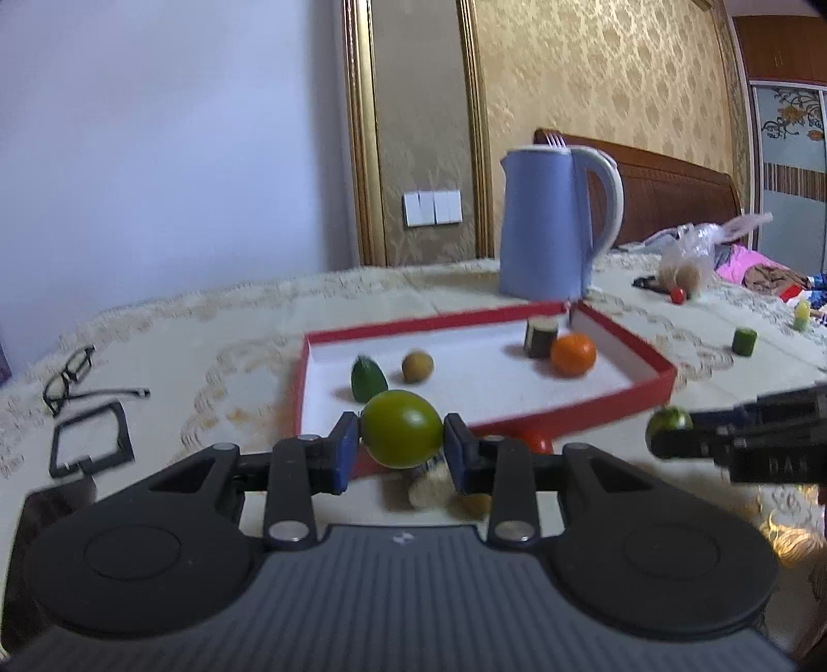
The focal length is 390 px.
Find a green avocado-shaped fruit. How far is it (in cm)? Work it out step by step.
Location: (368, 381)
Edges: (351, 386), (380, 368)
Size in pixels = √((380 - 351)² + (386 - 368)²) = 34 px
True size ≈ 2.9 cm
Depth = focal length × true size / size in pixels = 390 × 2.9 / 34 = 33.3 cm
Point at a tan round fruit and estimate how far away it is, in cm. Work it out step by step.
Location: (417, 365)
Edges: (401, 366), (433, 366)
Size in pixels = 433 - 401 = 32 px
True size ≈ 2.9 cm
Depth = focal length × true size / size in pixels = 390 × 2.9 / 32 = 35.3 cm
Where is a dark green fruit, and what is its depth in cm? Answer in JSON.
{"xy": [400, 428], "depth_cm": 13.3}
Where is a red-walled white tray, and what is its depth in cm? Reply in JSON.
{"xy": [484, 379], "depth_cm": 34.9}
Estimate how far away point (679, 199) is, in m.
1.37
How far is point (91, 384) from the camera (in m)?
0.37
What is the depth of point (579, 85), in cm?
113.6
